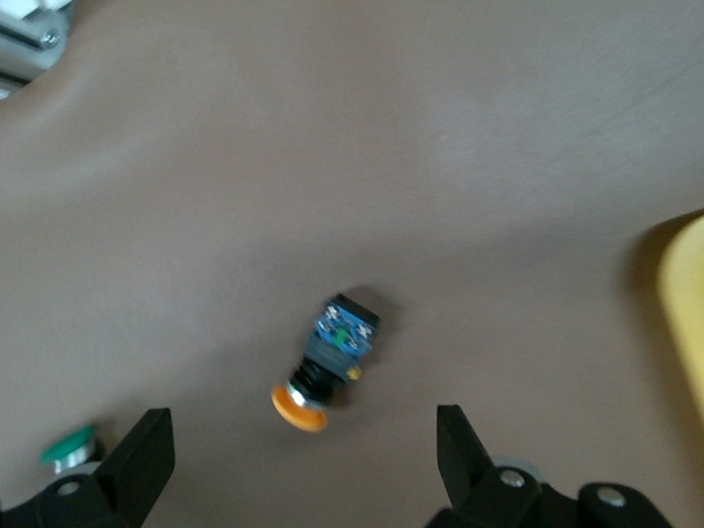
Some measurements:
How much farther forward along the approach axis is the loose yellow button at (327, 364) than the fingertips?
0.108 meters

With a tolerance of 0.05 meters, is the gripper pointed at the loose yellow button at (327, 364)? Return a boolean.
true

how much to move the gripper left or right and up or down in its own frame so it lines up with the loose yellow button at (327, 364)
0.007 meters to the right / 0.022 meters down

